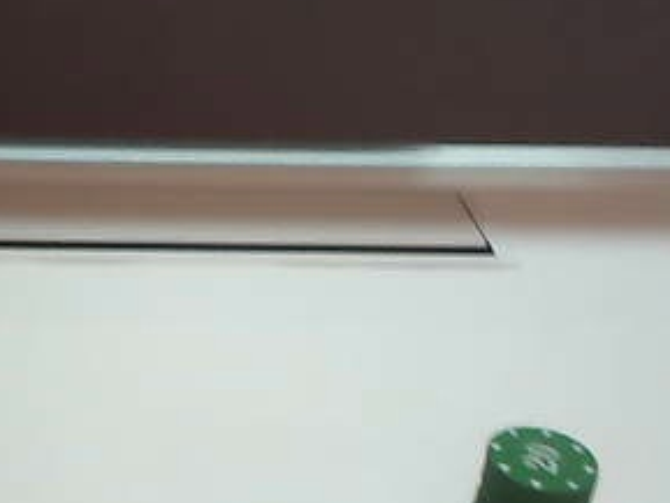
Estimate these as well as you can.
Tell me which of the spot at (620, 181) and the spot at (263, 288) sits nearer to the lens.
the spot at (263, 288)

Check whether the spot at (601, 165) lies at a greater depth than the spot at (569, 378). Answer yes or no.
yes

How far apart are the spot at (620, 181) and the spot at (476, 15) in real space, point to point?
around 6.4in

Does the camera see the spot at (476, 15) from a shorter distance than the spot at (137, 490)? Answer yes or no.
no

